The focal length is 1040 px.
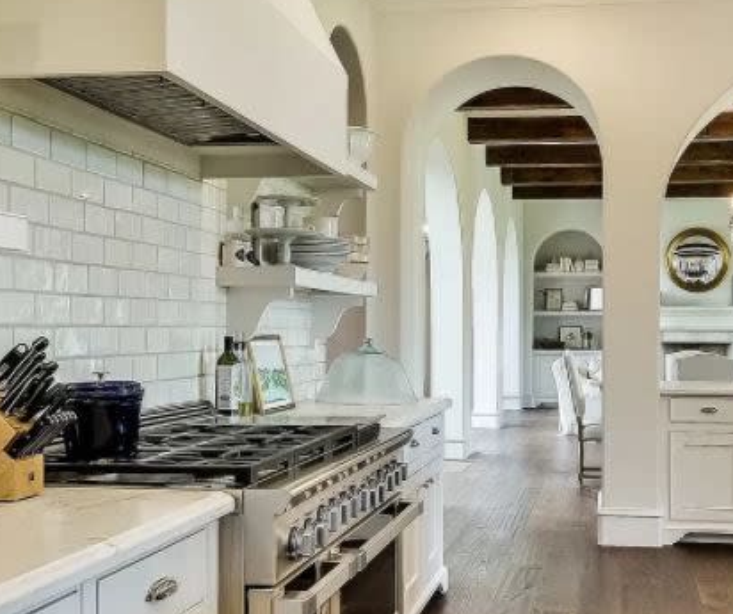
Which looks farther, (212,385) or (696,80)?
(696,80)

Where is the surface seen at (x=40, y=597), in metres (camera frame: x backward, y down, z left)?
(-1.34, 0.37, 0.41)

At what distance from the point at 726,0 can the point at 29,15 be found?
14.3ft

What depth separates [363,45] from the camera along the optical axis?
213 inches

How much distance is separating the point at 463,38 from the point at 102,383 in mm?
3864

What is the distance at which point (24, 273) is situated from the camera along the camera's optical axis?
2364 mm

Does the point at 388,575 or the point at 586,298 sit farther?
the point at 586,298

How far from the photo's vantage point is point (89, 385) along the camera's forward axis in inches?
90.4

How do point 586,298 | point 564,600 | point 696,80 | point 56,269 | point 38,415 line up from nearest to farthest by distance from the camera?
point 38,415, point 56,269, point 564,600, point 696,80, point 586,298

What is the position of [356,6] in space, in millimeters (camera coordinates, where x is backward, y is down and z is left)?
(-5231, -1499, 45)

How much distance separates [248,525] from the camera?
199cm

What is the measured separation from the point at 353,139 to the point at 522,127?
5347mm

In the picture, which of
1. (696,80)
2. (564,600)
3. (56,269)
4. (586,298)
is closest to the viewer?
(56,269)

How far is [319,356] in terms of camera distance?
4712 millimetres

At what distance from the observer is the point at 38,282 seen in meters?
2.42

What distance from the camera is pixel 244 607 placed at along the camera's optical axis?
6.52 feet

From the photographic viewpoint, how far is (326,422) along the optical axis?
10.5ft

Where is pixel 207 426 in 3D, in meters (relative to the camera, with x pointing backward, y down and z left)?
(-2.92, 0.33, 0.44)

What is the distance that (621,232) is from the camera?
5485mm

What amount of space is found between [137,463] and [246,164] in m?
1.43

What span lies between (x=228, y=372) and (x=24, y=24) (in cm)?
159

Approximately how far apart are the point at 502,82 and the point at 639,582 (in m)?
2.92

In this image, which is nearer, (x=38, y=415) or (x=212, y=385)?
(x=38, y=415)
